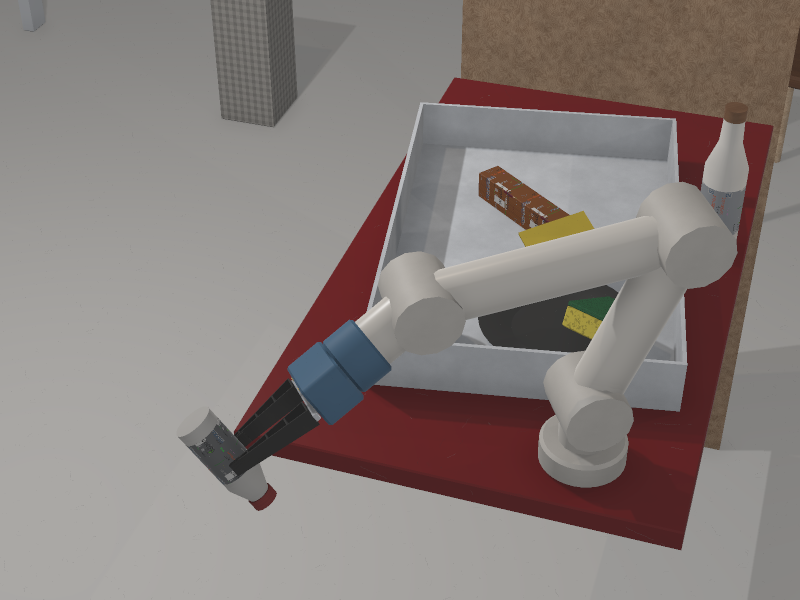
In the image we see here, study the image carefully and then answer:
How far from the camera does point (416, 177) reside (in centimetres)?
212.1

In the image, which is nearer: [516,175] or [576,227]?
[576,227]

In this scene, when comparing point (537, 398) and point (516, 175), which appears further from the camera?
point (516, 175)

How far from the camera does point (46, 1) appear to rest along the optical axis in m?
4.509

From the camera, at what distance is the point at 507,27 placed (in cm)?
239.1

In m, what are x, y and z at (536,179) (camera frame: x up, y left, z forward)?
(0.187, -0.211, 2.115)

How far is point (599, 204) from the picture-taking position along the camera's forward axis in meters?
2.058

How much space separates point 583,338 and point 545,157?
18.21 inches

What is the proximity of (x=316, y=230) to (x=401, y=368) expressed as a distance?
1.758 meters

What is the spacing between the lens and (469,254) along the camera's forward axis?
195.6 cm

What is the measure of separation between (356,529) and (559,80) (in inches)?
36.65

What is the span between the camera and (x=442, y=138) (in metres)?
2.192

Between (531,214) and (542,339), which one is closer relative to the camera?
(542,339)

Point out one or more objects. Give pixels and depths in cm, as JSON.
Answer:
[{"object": "box", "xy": [516, 199], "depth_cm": 199.5}]

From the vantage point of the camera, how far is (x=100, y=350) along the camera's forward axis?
3061 mm

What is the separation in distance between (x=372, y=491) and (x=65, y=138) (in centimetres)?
163.1

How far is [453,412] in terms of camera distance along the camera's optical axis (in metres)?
1.692

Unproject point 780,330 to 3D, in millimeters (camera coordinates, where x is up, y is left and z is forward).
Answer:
(-69, -867, 3109)
